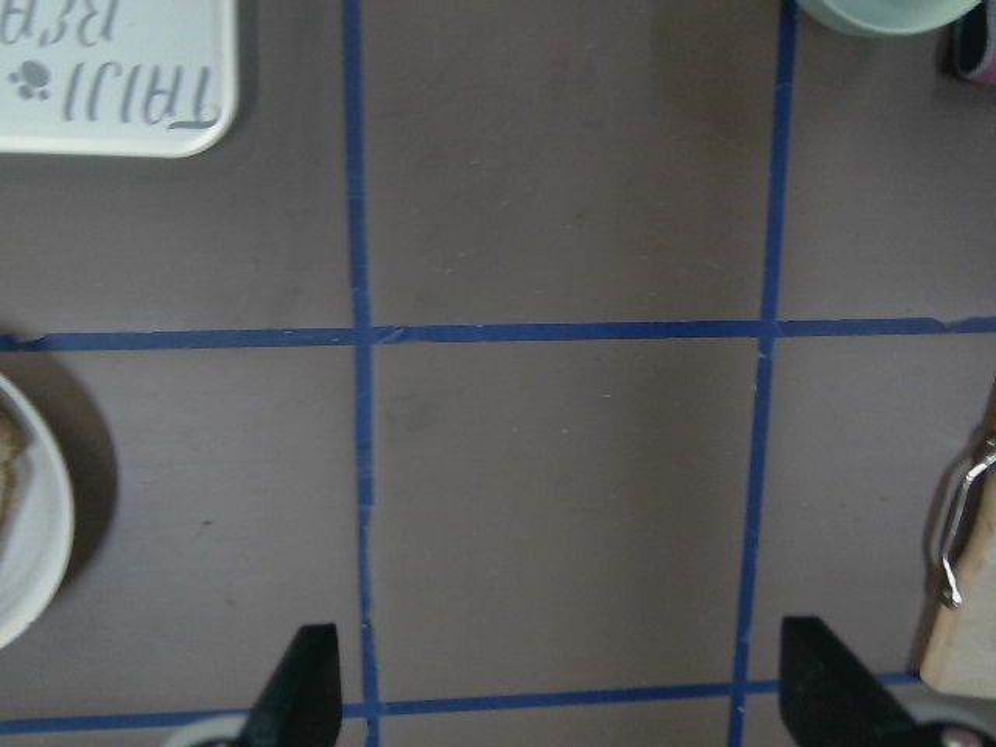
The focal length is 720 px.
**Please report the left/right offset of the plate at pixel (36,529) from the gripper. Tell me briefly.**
28.0 cm left, more or less.

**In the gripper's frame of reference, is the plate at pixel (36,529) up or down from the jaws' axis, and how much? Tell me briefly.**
The gripper should go 6.0 cm down.

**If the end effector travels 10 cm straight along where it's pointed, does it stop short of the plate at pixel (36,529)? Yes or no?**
Yes.

